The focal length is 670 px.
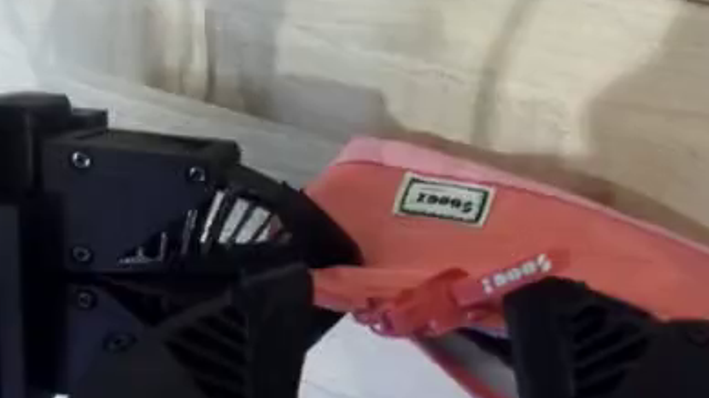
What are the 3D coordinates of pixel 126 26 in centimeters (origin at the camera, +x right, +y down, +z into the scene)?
(-11.5, -8.8, 35.6)

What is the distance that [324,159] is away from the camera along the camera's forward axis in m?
0.329

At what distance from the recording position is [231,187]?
8.57 inches

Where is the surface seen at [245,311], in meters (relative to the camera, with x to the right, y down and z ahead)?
(-0.026, 0.027, 0.163)

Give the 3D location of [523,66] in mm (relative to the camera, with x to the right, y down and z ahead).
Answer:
(71, -55, 279)

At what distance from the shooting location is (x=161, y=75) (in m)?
0.355

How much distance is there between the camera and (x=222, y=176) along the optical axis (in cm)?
21.2

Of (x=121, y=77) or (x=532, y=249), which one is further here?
(x=121, y=77)

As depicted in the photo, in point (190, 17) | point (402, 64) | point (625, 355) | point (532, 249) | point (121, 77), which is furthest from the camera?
point (121, 77)

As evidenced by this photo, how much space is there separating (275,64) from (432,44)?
0.259 ft

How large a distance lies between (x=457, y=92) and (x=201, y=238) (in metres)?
0.132

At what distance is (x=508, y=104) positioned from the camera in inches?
11.22

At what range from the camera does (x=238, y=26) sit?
32.9cm

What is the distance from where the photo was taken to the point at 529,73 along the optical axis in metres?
0.278

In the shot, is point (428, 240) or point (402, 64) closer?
point (428, 240)

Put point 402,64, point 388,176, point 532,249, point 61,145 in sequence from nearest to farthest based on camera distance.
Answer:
point 61,145 < point 532,249 < point 388,176 < point 402,64

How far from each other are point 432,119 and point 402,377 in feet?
0.443

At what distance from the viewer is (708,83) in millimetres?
251

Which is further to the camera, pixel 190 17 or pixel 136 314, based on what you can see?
pixel 190 17

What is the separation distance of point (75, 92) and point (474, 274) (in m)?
0.259

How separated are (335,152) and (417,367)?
0.117 m

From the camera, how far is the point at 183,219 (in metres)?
0.215

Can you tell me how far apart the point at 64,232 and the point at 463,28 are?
0.174m
